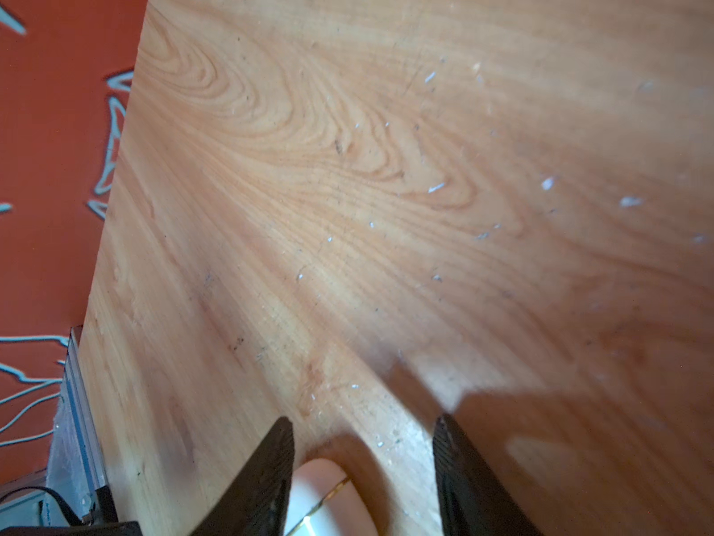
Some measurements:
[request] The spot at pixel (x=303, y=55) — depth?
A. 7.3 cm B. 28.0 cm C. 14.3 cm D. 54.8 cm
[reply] C
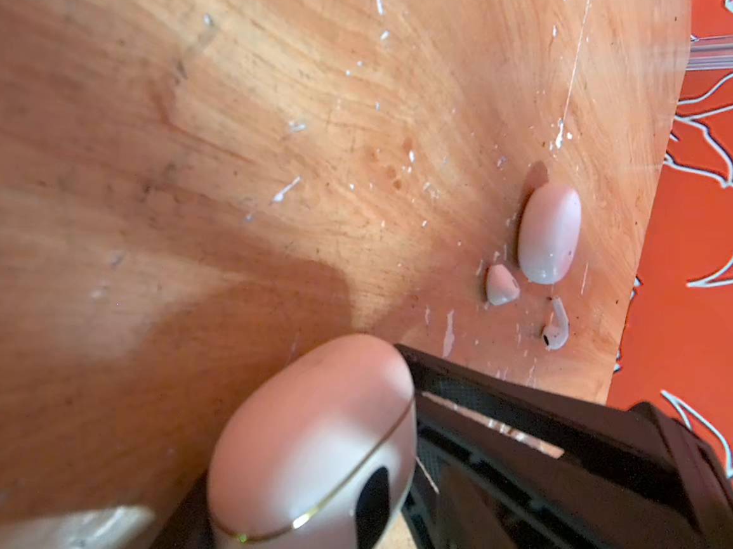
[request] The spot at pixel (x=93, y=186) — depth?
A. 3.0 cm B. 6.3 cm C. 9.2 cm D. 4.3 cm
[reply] B
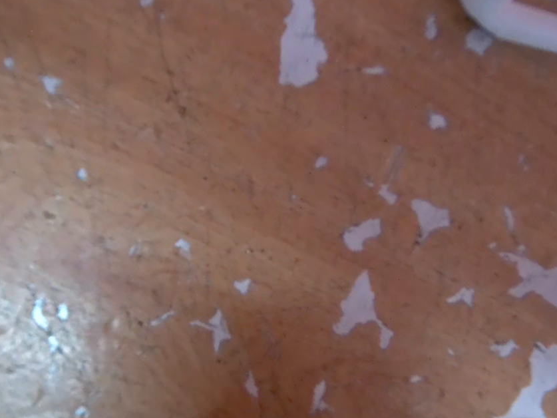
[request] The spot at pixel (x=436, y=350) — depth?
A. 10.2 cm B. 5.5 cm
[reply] A
